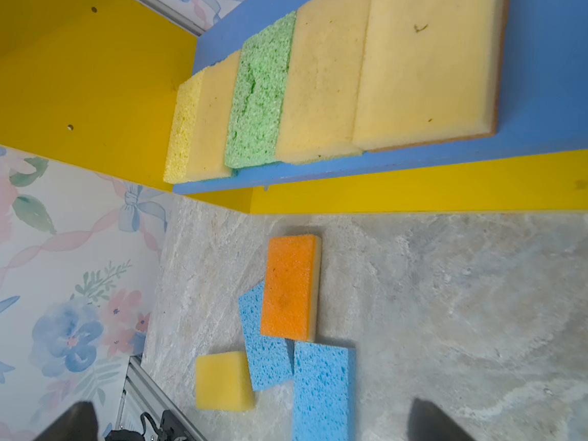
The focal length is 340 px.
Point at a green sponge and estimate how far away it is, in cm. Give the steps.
Pixel: (263, 73)
Endpoints: (248, 166), (269, 26)
Span in the image = sqrt((269 - 248)^2 + (166 - 26)^2) = 142 px
True span: about 11.8 cm
Distance = focal length * true span / span in the image = 340 * 11.8 / 142 = 28.3 cm
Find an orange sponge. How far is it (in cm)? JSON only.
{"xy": [290, 304], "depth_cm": 40.8}
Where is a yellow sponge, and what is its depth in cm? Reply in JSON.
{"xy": [225, 391], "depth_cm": 47.7}
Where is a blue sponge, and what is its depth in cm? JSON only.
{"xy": [324, 363], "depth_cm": 37.6}
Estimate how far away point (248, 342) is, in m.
0.47
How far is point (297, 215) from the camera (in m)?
0.47
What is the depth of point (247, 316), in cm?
48.4
